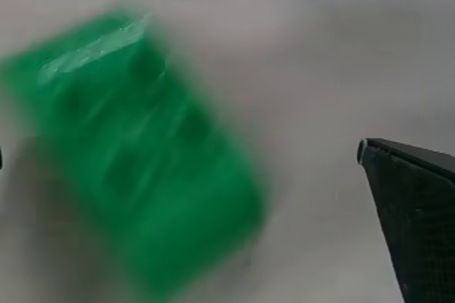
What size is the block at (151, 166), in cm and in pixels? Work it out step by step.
Actual size ~ 5.7 cm
Opposite edges: (58, 36), (219, 262)
Apparent size = sqrt((219 - 58)**2 + (262 - 36)**2) = 277 px
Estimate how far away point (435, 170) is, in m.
0.078
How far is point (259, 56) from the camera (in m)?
0.133
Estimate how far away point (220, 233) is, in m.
0.099
